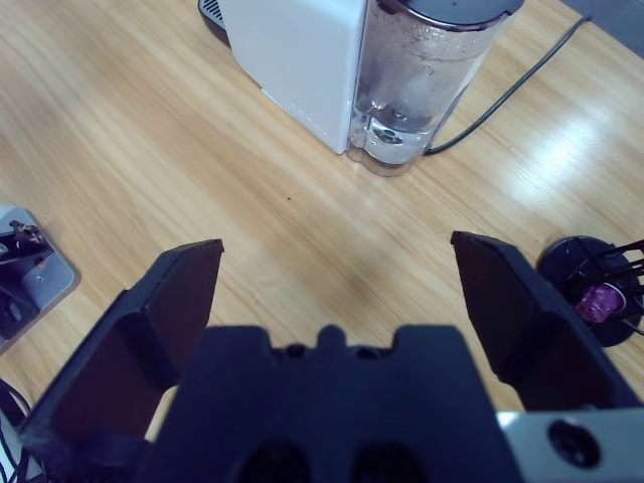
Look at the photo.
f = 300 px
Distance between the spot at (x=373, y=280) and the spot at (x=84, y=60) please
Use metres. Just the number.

0.433

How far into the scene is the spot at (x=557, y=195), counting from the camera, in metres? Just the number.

0.326

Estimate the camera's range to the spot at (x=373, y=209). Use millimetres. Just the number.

313

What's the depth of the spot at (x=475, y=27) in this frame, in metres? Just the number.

0.164

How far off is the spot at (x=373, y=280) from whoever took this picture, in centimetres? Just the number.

29.3

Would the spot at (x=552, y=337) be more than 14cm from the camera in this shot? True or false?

false

